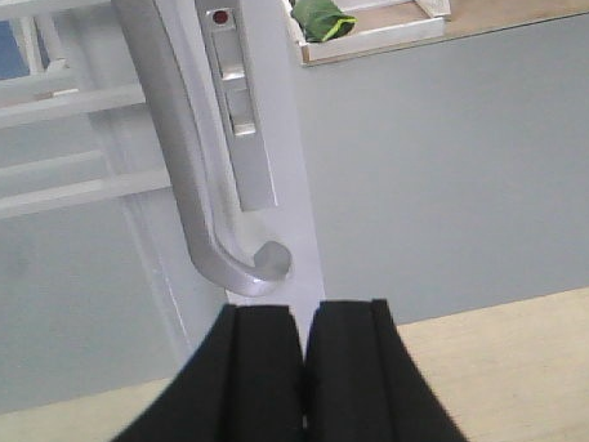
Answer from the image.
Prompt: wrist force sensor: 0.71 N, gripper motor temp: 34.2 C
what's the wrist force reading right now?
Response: The wrist force sensor reads 0.71 N.

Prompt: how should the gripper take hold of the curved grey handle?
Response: Close the fingers around the bar and pull steadily without twisting it.

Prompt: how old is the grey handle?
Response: Can't tell from the photo.

Prompt: Depth of the point at pixel (183, 150) from the viewer (meters)?
Response: It's roughly 0.369 metres from the lens.

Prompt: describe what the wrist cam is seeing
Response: A tilted view of a grey door-like panel with a curved grey handle, a light wood-coloured surface below, a bit of something green near the top, and dark gripper fingers at the bottom.

